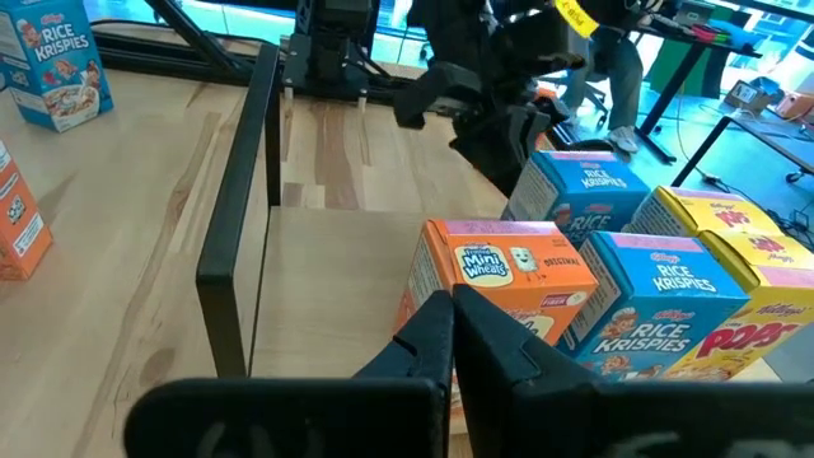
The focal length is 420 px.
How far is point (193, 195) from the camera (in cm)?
41.1
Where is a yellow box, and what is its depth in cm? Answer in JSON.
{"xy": [767, 261], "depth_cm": 22.6}
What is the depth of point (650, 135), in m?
3.283
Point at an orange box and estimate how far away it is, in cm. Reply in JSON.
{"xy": [23, 229], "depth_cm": 29.7}
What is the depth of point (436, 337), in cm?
7.4
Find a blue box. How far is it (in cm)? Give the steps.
Position in the image: (580, 191)
Edge pixels: (522, 172), (633, 214)
Span in the image = √((633 - 522)² + (214 - 172)²) = 119 px
True span ≈ 7.6 cm
Distance from the camera = focal length · true span / span in the image = 420 · 7.6 / 119 = 26.8 cm
